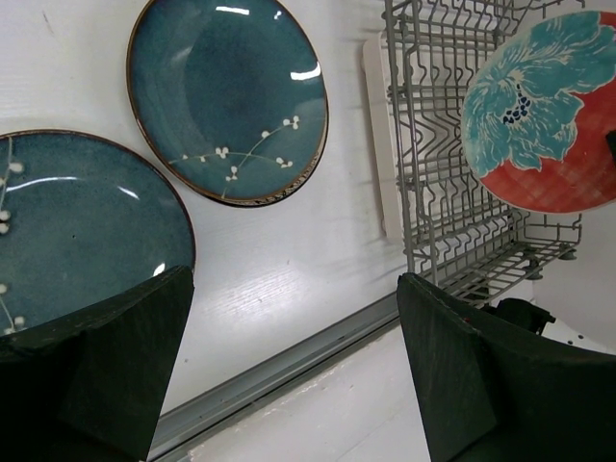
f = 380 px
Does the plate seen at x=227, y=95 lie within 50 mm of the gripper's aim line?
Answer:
no
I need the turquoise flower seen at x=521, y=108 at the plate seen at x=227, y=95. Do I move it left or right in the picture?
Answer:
left
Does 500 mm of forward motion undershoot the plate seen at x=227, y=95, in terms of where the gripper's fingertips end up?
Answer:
no
